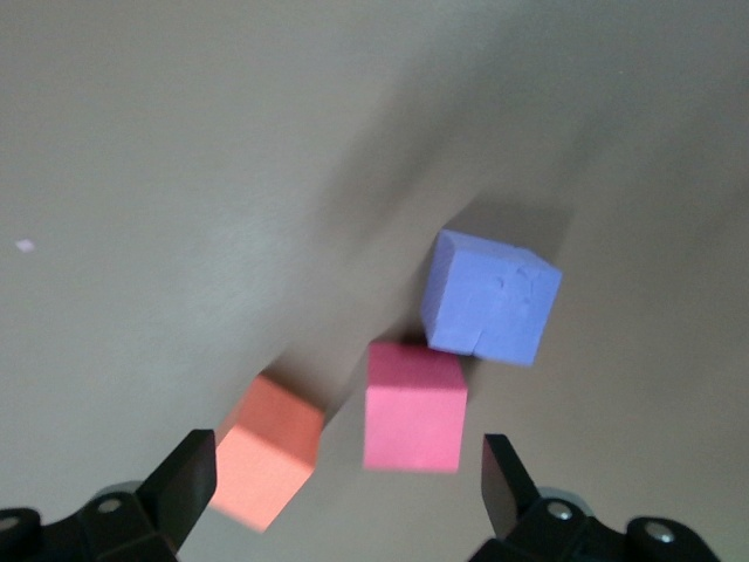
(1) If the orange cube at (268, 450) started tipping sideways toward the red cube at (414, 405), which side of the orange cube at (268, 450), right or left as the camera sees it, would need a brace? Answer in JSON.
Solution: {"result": "right"}
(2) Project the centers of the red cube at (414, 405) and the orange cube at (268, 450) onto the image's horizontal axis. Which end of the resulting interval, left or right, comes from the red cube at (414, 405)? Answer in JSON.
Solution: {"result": "right"}
